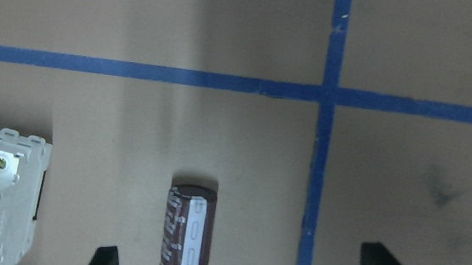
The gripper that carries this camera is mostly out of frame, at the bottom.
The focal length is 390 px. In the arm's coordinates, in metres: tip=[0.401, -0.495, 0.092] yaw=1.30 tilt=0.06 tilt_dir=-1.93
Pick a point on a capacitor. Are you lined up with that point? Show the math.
Capacitor: pixel (190, 204)
Where the gripper would land: (232, 186)
Offset right in the image ≈ -0.025 m
Offset up in the image ≈ -0.003 m
Image right, in the arm's axes = (cos(yaw), sin(yaw)) = (cos(1.30), sin(1.30)) = (0.267, 0.964)
Image up, in the arm's axes = (-sin(yaw), cos(yaw)) = (-0.964, 0.267)
Move = offset right × image right + offset up × image up = -0.025 × (0.267, 0.964) + (-0.003) × (-0.964, 0.267) = (-0.004, -0.025) m
Target = tip + move = (0.401, -0.495) + (-0.004, -0.025) = (0.397, -0.520) m
Length of the move = √((-0.004)² + (-0.025)²) = 0.025 m
Lined up (within 0.02 m)? 0.025 ≥ 0.02, so no
